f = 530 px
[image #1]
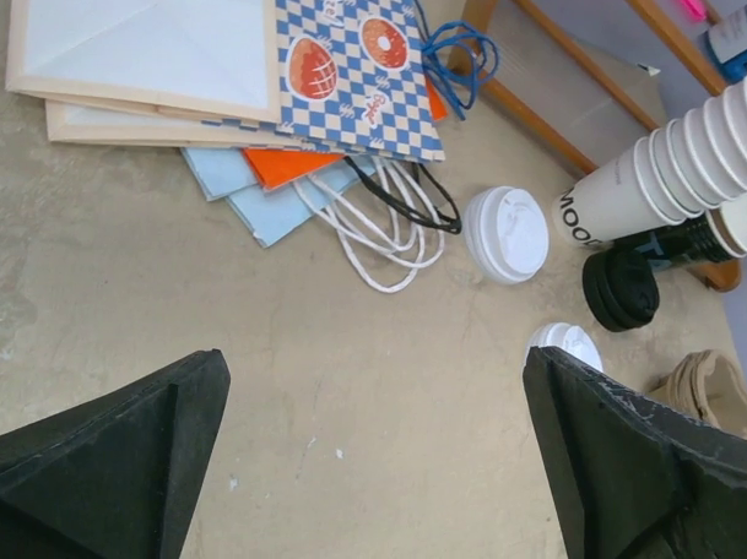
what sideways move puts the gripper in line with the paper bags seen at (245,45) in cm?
left 10.0
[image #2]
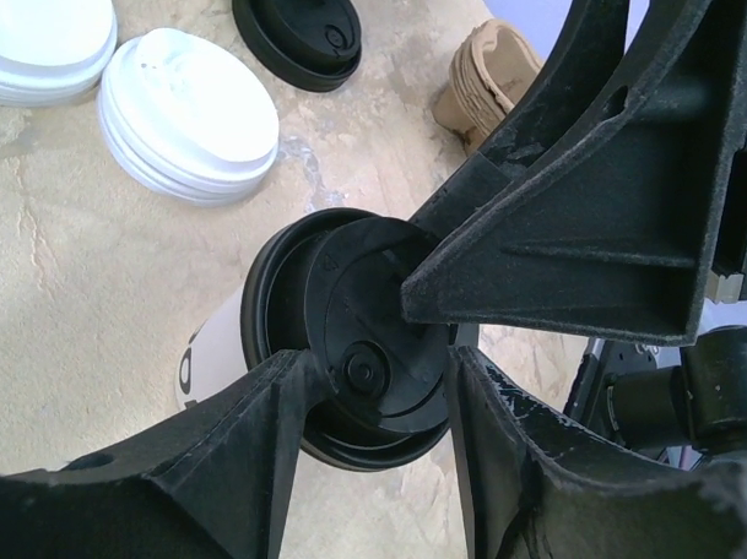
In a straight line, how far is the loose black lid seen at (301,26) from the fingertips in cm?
25.2
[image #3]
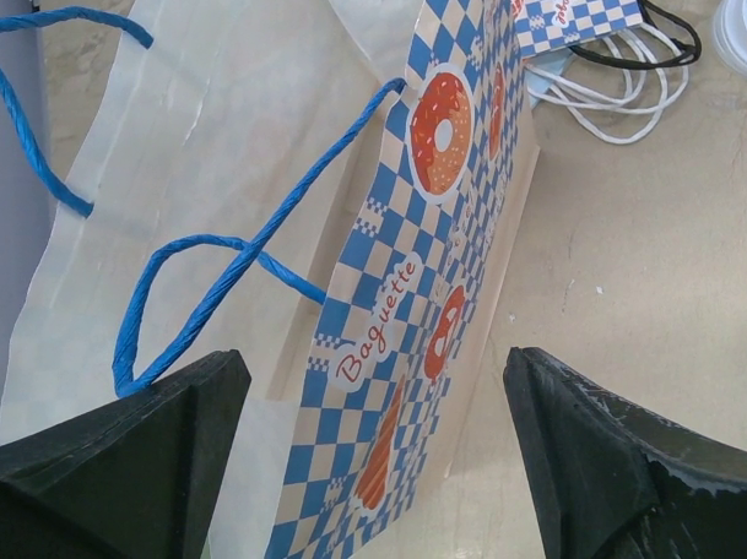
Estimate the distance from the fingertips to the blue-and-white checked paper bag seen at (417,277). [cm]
6.2
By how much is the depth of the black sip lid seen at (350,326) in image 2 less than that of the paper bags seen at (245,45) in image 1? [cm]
19.8
